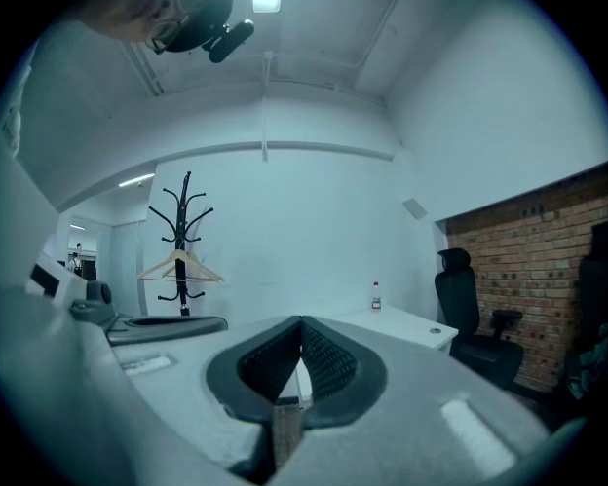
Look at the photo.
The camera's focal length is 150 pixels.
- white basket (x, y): White basket not found
